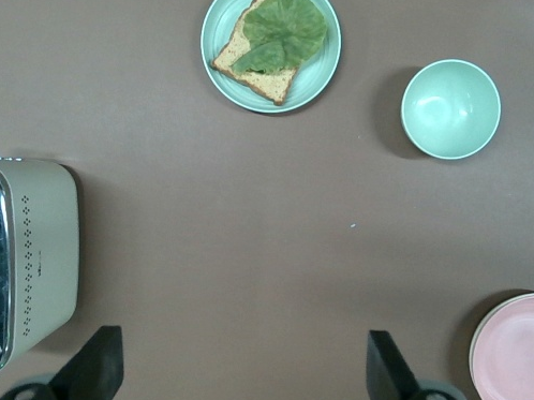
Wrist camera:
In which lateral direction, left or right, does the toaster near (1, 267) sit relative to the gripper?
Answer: Left, no doubt.
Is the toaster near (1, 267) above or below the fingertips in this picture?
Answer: The toaster near (1, 267) appears above the fingertips in the picture.
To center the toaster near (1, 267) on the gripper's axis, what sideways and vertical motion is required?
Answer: The gripper should go 0.288 metres to the left and 0.043 metres down.
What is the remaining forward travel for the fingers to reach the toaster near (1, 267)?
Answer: 0.288 metres in the pointing direction.
